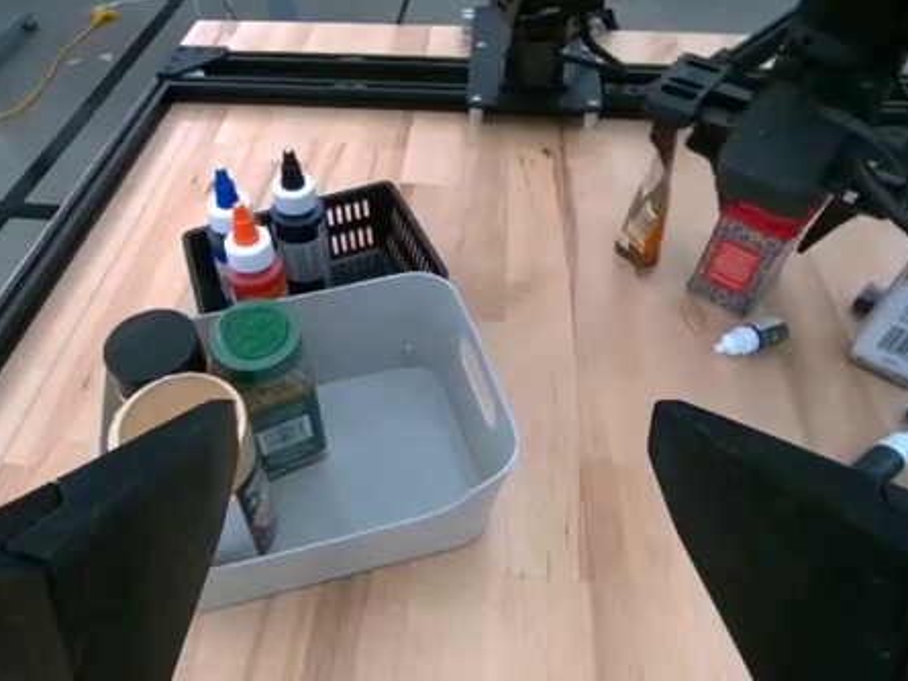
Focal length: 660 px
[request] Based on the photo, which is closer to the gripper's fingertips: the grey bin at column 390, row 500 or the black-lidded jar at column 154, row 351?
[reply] the black-lidded jar
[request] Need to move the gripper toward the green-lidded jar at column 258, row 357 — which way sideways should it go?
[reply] left
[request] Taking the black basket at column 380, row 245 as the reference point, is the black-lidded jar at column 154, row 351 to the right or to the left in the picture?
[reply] left
